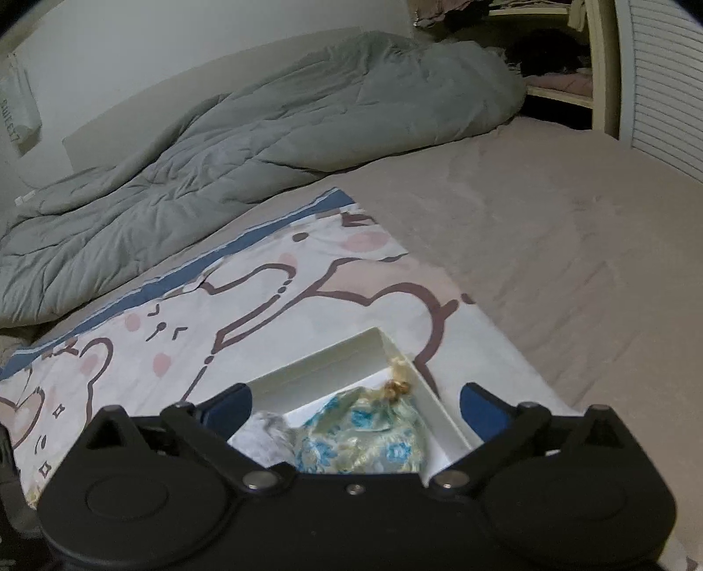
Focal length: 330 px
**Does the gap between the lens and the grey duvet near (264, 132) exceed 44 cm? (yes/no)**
Yes.

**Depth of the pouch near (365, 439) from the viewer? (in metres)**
Close to 0.202 m.

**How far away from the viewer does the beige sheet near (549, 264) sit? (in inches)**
It's 13.5 in away.

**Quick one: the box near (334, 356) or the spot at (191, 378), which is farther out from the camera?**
The spot at (191, 378) is farther.

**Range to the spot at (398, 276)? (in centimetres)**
Around 33.2 cm.

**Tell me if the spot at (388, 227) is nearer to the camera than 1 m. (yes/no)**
Yes.

